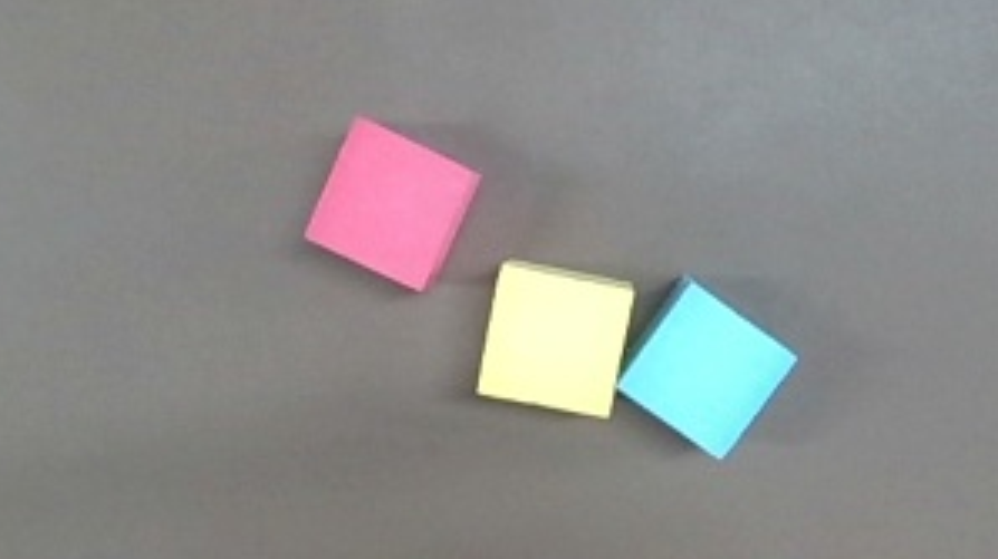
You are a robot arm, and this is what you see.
Question: Approaching the red-pink block at column 393, row 202 to sweep it over to the blue cube at column 704, row 369: come at it from the left or right, in camera terms?
Answer: Left

Question: When the red-pink block at column 393, row 202 is pulled away from the blue cube at column 704, row 369, which side of the red-pink block at column 393, row 202 goes last, right or left?
Answer: Right

Question: If a horizontal line sweeps up the photo from its bottom edge, which would it touch first, the red-pink block at column 393, row 202 or the blue cube at column 704, row 369?
Answer: The blue cube

